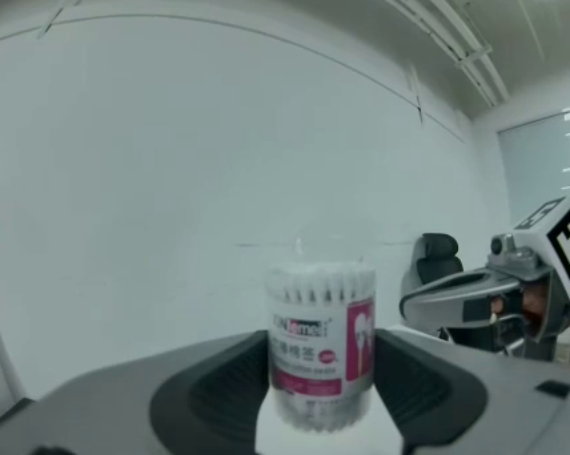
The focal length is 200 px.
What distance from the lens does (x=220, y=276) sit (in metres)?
0.70

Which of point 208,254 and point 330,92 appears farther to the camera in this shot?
point 330,92

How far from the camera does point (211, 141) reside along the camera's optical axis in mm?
729

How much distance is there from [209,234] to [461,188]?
202.9 cm

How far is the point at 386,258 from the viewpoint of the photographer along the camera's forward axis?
969 mm

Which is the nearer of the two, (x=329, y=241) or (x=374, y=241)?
(x=329, y=241)

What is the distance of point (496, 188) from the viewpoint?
1521 mm

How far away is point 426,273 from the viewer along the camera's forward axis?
91.1 cm

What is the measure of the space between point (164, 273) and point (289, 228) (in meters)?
0.48

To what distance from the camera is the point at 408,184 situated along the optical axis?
3.591 ft

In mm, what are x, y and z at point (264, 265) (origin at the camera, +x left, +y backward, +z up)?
(79, -753, -142)

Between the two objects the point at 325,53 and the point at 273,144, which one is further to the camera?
the point at 325,53

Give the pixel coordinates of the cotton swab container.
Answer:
(321, 346)

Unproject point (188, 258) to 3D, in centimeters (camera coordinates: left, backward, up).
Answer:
(32.9, -66.7, -10.3)

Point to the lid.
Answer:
[321,282]

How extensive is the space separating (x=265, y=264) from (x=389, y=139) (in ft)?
3.41

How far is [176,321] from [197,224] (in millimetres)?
338

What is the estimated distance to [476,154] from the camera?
1.68 meters

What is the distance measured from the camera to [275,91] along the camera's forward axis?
32.92 inches
